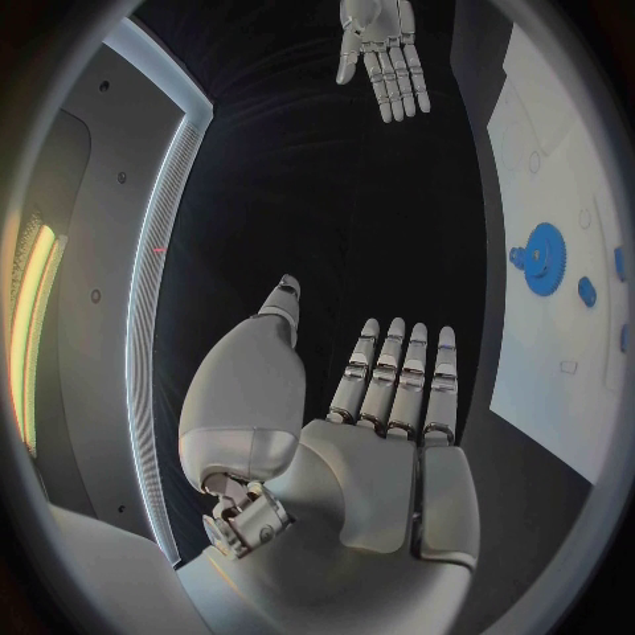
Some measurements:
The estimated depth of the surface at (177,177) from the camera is 102.0 cm.
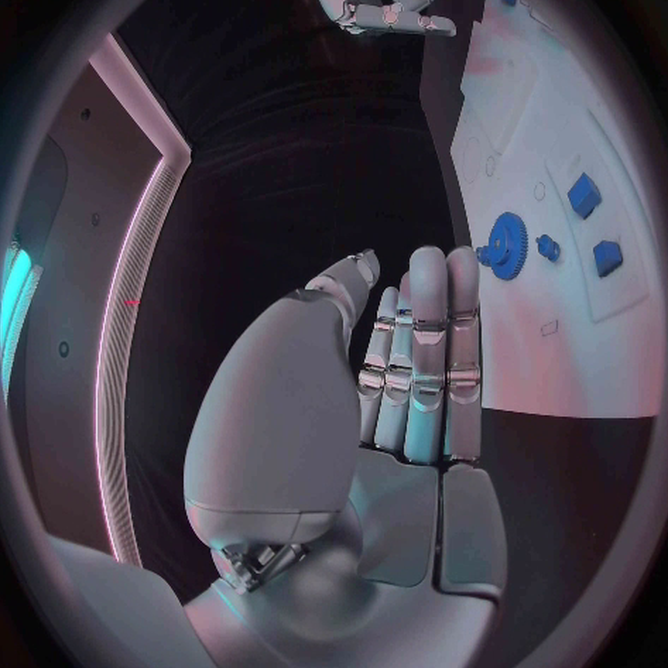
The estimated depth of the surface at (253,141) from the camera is 97.7 cm.
